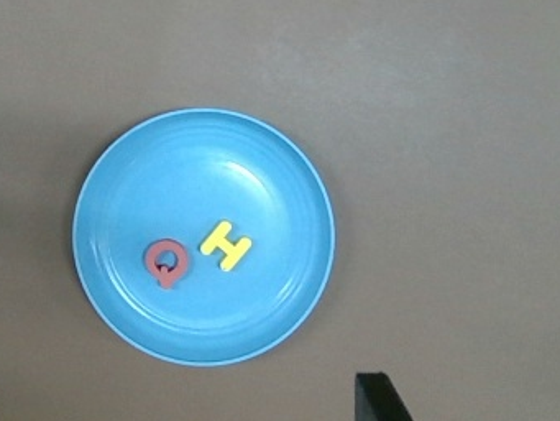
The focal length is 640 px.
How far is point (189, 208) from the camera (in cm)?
49.4
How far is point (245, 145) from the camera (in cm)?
48.9
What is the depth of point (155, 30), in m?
0.492
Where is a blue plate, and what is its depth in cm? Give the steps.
Position in the image: (204, 217)
Edges: (73, 236), (334, 236)
Apparent size = 334 − 73 = 261 px
True size ≈ 19.7 cm
Depth = focal length × true size ÷ apparent size = 640 × 19.7 ÷ 261 = 48.3 cm
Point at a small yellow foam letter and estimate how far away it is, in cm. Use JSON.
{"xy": [234, 250], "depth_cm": 49.1}
